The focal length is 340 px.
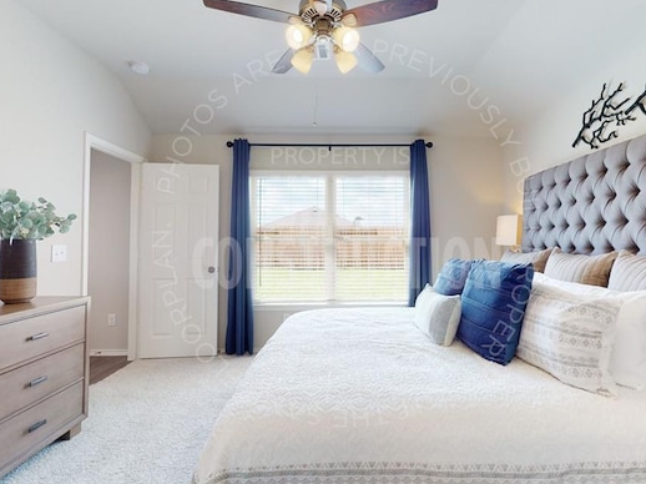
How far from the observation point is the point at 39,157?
7.74 ft

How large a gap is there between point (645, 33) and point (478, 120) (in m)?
1.66

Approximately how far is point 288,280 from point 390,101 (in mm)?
2094

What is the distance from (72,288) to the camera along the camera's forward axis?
2691 mm

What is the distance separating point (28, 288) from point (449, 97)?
3.44m

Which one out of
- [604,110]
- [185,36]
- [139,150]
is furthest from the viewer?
[139,150]

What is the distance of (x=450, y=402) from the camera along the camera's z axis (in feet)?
3.49

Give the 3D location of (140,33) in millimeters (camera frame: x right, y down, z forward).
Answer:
(-1264, -1463, 2419)

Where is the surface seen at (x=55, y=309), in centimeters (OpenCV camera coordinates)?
(-147, 37, 200)

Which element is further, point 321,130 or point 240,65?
point 321,130

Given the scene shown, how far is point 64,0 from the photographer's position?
2.14m

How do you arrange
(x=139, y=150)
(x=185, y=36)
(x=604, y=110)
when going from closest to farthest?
(x=604, y=110), (x=185, y=36), (x=139, y=150)

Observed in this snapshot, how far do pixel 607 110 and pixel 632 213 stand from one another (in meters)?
0.73

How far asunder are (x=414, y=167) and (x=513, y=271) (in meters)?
2.19

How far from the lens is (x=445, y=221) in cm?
355

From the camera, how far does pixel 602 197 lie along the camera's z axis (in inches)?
75.1

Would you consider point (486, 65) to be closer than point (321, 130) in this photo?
Yes

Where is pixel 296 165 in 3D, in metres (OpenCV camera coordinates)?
(-0.27, -0.82, 3.62)

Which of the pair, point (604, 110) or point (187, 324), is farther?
point (187, 324)

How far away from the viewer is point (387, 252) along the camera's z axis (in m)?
3.63

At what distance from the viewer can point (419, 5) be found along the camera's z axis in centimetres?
149

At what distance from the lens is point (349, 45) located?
66.3 inches

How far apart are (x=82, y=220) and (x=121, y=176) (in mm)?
1133
